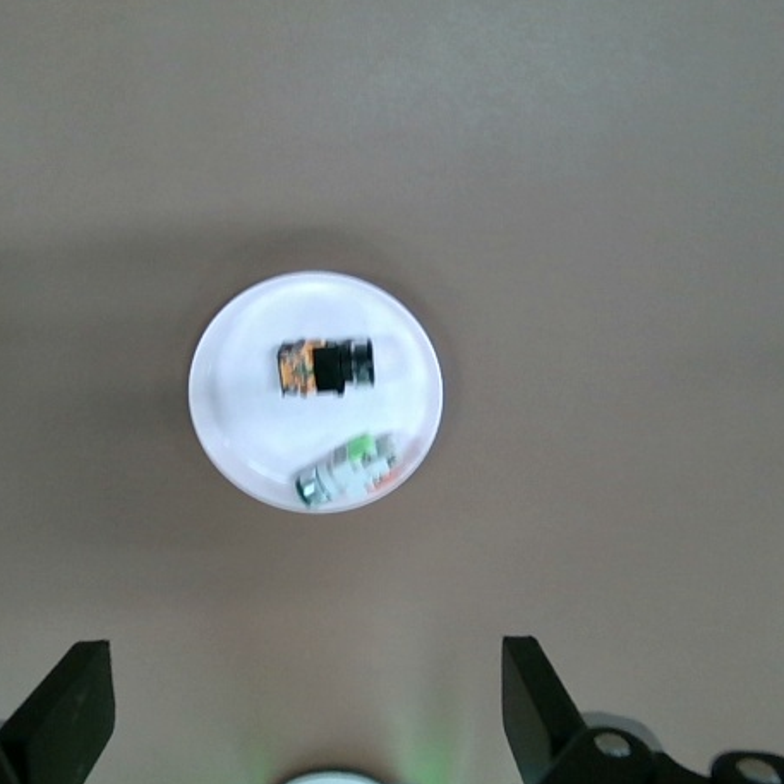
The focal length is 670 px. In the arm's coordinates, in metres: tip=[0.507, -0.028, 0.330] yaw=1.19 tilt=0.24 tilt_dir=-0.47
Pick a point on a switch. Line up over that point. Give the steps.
Switch: at (325, 366)
Where the gripper would land: (340, 327)
Error right in the picture ~ -0.011 m
Error up in the picture ~ -0.025 m
Picture right, in the arm's axes = (cos(yaw), sin(yaw)) = (cos(1.19), sin(1.19)) = (0.372, 0.928)
Picture up, in the arm's axes = (-sin(yaw), cos(yaw)) = (-0.928, 0.372)
Move = error right * picture right + error up * picture up = -0.011 * (0.372, 0.928) + (-0.025) * (-0.928, 0.372) = (0.019, -0.020) m
New position = tip + move = (0.507, -0.028) + (0.019, -0.020) = (0.526, -0.048) m
Distance to move = sqrt(0.019**2 + (-0.020)**2) = 0.028 m
Lined up to begin with (within 0.02 m)? 0.028 >= 0.02, so no
